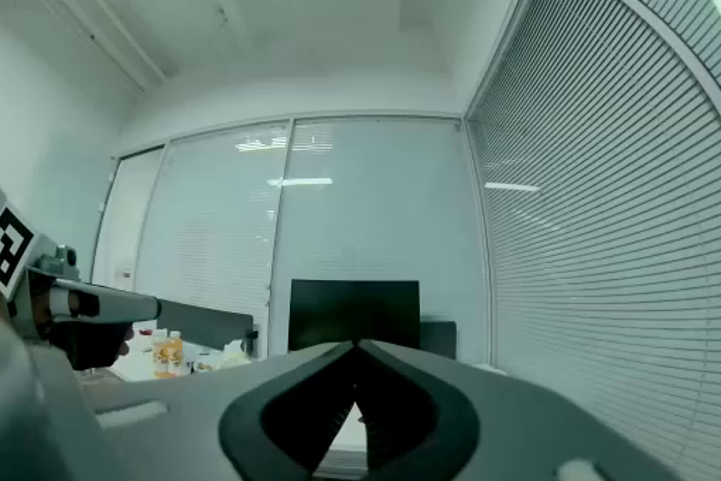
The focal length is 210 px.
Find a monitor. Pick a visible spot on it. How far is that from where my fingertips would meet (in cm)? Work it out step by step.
Where the fingertips would meet: at (348, 341), depth ≈ 10.7 cm
Monitor: at (355, 314), depth ≈ 92.3 cm
Forward = object depth - fingertip depth = 92.3 - 10.7 = 81.6 cm
Right of the fingertips ≈ -2.2 cm
Down from the fingertips ≈ 27.7 cm
Total distance = √(forward² + right² + down²) = √(81.6² + (-2.2)² + 27.7²) = 86.2 cm
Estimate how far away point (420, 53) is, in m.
1.42
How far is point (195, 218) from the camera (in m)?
1.24
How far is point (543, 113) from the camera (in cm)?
61.1
